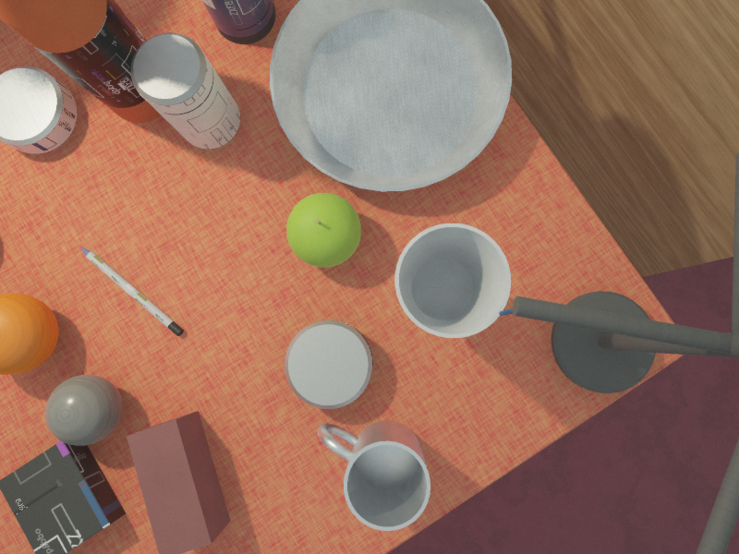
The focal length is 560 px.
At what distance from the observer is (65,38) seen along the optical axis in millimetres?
436

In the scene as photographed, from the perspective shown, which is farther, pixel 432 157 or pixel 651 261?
pixel 651 261

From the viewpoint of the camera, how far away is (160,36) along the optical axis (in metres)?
0.481

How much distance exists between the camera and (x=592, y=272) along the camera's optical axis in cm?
57.0

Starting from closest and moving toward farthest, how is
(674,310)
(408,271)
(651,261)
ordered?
1. (408,271)
2. (651,261)
3. (674,310)

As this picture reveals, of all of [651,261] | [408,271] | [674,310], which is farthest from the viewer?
[674,310]

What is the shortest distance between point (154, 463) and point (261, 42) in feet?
1.454

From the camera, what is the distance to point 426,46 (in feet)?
1.956

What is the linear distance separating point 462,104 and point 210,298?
334mm

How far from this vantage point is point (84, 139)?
1.973 feet

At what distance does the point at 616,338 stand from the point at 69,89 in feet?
2.029

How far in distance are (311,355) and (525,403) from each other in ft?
0.718

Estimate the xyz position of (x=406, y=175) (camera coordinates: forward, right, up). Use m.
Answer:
(0.577, 0.039, 0.105)

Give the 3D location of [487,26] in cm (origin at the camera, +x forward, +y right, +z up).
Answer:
(56.3, 11.9, 25.3)

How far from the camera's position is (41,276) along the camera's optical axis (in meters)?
0.587

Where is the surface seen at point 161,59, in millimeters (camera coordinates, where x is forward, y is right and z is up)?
(479, -179, 187)

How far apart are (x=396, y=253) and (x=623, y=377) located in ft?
0.834

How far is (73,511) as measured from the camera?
1.730 ft

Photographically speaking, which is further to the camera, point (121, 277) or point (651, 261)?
point (651, 261)

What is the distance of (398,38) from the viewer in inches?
23.55

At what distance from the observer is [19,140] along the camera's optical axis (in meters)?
0.567

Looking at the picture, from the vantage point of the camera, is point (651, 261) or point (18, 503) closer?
point (18, 503)

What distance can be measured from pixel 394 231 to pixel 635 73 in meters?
0.498
